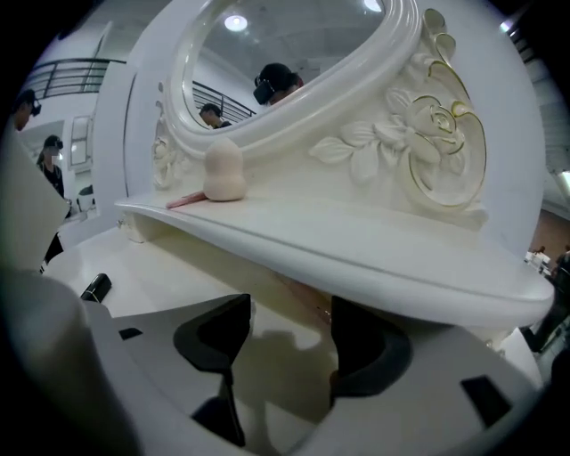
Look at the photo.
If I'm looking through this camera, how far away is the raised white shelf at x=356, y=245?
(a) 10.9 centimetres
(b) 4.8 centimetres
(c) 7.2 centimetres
b
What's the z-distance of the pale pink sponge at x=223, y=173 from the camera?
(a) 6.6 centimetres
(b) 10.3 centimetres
b
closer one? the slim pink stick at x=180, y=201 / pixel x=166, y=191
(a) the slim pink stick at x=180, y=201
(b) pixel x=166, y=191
a
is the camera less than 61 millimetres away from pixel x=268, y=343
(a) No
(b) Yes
a
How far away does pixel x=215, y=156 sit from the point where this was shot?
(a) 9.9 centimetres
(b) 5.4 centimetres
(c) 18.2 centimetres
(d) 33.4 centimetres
a
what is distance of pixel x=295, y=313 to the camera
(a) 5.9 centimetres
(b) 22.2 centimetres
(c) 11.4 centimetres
c
